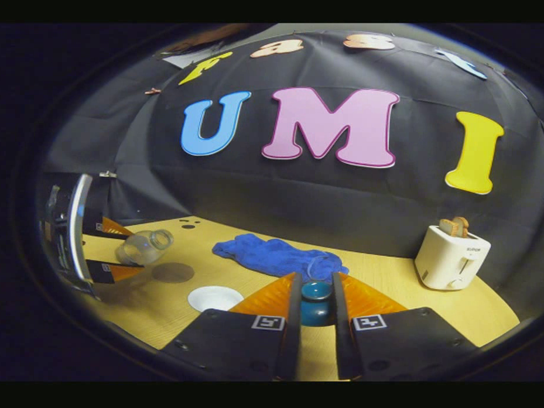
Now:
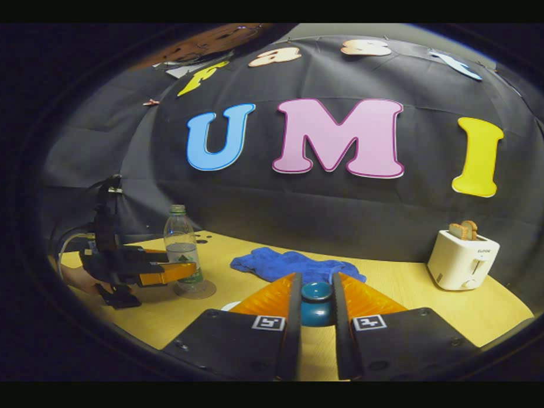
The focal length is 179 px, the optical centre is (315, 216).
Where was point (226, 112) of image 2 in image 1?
[222, 99]
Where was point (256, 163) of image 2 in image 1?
[246, 149]
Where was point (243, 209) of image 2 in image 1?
[231, 195]
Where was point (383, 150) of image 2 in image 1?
[375, 140]
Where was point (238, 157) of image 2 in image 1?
[229, 142]
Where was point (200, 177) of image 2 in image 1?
[192, 162]
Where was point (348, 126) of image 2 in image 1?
[341, 114]
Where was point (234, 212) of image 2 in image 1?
[222, 198]
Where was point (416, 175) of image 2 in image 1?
[407, 166]
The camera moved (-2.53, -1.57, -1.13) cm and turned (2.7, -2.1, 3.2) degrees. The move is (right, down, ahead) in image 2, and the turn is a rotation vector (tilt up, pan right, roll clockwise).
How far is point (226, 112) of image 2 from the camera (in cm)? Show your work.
In image 1: (222, 99)
Lens distortion: too large to triangulate
Estimated depth: about 47.9 cm
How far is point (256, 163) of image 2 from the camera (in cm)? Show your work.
In image 1: (246, 149)
Lens distortion: too large to triangulate
Estimated depth: about 54.0 cm
